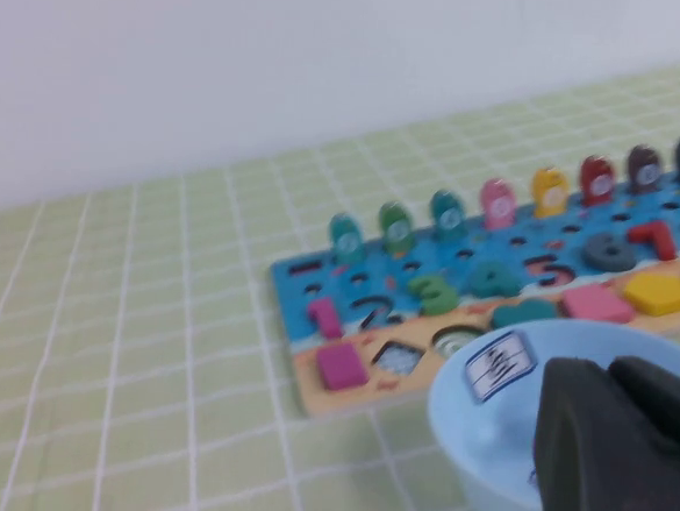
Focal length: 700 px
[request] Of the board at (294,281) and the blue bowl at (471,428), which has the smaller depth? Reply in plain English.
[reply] Comparing the board at (294,281) and the blue bowl at (471,428), the smaller distance from the camera belongs to the blue bowl.
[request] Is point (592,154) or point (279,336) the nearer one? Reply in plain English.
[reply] Between point (592,154) and point (279,336), the one closer to the camera is point (279,336).
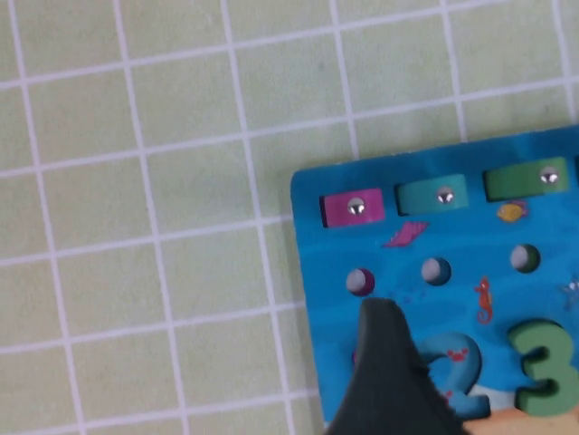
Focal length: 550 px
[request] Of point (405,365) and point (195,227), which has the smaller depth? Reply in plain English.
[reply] Comparing point (405,365) and point (195,227), the smaller distance from the camera belongs to point (405,365).
